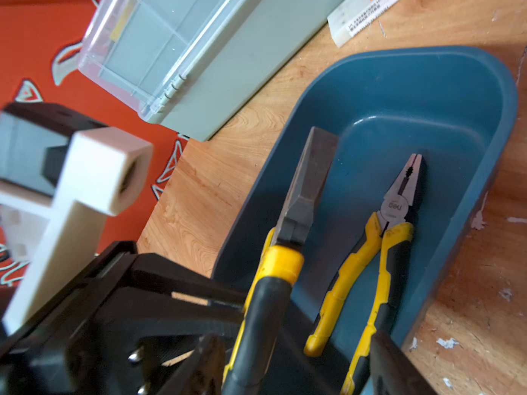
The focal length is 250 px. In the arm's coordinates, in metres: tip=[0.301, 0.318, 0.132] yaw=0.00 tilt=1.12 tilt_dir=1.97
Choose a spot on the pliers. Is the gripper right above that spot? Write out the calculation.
Pliers: pixel (387, 237)
Going straight down, the gripper lands at: (404, 351)
Gap right in the image ≈ 0.008 m (measured parallel to the ground, though from here the point appears left of the landing spot)
Gap up in the image ≈ 0.071 m
Image right, in the arm's axes = (cos(yaw), sin(yaw)) = (cos(0.00), sin(0.00)) = (1.000, 0.000)
Image up, in the arm's axes = (-sin(yaw), cos(yaw)) = (0.000, 1.000)
Move = gap right × image right + gap up × image up = 0.008 × (1.000, 0.000) + 0.071 × (0.000, 1.000) = (0.008, 0.071) m
Target = tip + move = (0.301, 0.318) + (0.008, 0.071) = (0.309, 0.389) m
Length of the move = √(0.008² + 0.071²) = 0.071 m
Lined up (within 0.02 m)? 0.071 ≥ 0.02, so no
